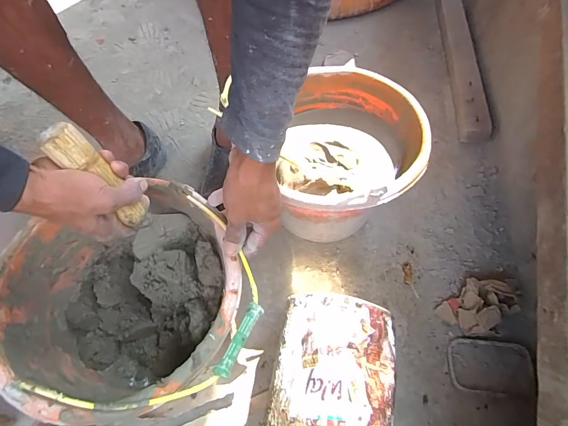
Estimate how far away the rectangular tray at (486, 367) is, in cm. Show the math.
Edges: (448, 363), (534, 373)
Physical size ≈ 13.0 cm
Apparent size = √((534 - 448)² + (373 - 363)²) = 87 px
Focal length ≈ 340 px
Depth = focal length × physical size / apparent size = 340 × 13.0 / 87 = 50.8 cm
